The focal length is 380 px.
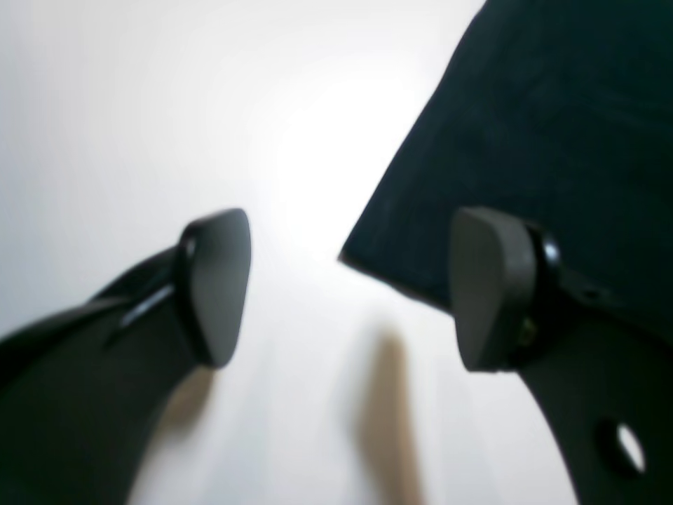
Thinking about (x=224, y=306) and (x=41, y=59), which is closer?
(x=224, y=306)

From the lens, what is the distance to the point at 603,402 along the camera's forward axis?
62 mm

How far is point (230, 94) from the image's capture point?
0.195 meters

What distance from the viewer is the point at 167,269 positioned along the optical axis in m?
0.080

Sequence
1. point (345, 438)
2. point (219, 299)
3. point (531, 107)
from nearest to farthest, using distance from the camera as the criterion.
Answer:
point (219, 299) → point (345, 438) → point (531, 107)

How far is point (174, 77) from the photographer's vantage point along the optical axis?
0.195 m

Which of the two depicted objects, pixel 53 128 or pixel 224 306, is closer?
pixel 224 306

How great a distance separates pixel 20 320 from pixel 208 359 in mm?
112

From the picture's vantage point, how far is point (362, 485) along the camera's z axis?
0.466ft

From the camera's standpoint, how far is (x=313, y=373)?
15.4 centimetres

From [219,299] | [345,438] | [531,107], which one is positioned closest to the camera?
[219,299]

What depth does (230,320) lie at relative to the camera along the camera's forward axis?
0.320ft

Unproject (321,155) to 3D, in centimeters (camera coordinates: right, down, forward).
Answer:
(-0.7, -4.8, 18.8)

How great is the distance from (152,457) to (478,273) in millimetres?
132

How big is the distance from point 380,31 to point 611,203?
160mm

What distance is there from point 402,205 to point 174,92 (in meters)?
0.126

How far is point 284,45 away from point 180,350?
184 mm

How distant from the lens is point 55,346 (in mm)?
56

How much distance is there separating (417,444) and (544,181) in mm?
146

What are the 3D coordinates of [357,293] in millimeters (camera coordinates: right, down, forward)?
(9, 18, 167)

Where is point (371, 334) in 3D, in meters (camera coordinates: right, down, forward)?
(0.015, 0.035, 0.161)

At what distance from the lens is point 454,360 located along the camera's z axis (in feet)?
0.528
